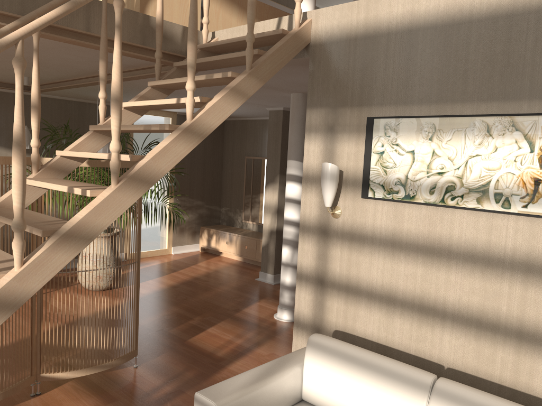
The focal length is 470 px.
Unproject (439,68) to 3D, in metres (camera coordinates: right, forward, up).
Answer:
(0.91, 2.53, 0.73)

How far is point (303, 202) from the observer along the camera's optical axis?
10.5 feet

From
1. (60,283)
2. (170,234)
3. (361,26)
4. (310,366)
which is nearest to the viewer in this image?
(310,366)

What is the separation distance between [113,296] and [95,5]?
3.48 m

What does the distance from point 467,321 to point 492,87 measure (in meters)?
1.21

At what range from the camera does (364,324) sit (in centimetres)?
289

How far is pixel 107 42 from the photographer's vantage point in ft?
10.6

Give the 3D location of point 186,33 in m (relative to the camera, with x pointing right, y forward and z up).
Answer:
(-0.66, 3.65, 1.32)

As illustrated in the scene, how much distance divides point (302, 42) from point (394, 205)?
3.99ft

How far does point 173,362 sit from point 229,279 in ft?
9.00

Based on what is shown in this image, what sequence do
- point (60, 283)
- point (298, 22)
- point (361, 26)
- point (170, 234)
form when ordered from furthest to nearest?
1. point (170, 234)
2. point (60, 283)
3. point (298, 22)
4. point (361, 26)

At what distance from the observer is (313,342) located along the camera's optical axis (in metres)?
2.62

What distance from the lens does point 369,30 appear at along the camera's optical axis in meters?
2.81

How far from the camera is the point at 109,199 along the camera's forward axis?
2157mm

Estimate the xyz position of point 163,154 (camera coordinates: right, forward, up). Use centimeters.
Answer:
(-54, 235, 25)

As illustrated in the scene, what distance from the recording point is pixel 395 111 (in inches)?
107

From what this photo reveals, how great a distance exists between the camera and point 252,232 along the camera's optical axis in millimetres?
7896

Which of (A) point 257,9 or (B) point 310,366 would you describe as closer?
(B) point 310,366

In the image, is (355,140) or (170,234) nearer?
(355,140)

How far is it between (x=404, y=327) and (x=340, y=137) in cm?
121

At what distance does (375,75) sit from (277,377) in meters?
1.81

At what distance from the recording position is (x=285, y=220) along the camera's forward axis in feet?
16.3

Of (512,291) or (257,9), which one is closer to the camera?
(512,291)
